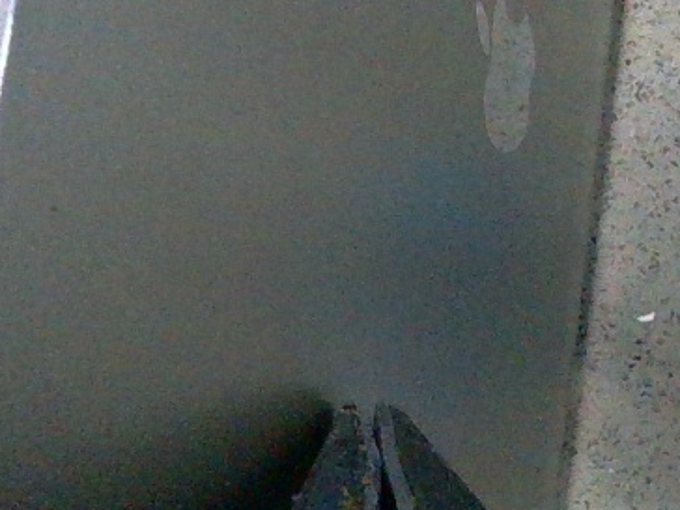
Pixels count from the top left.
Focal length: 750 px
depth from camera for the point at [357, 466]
3.2 inches.

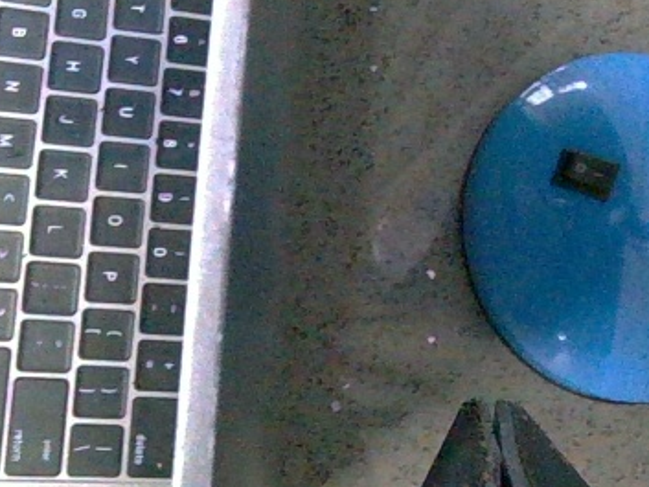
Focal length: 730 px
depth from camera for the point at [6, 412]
9.9 inches.

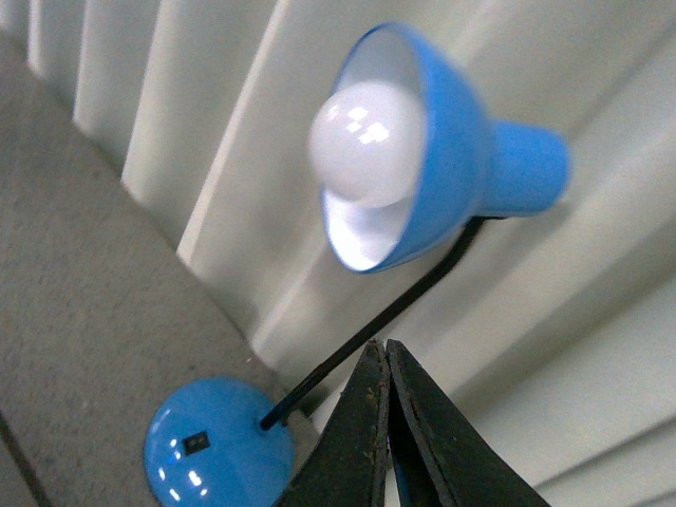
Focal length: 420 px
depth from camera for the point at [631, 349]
10.8 inches.

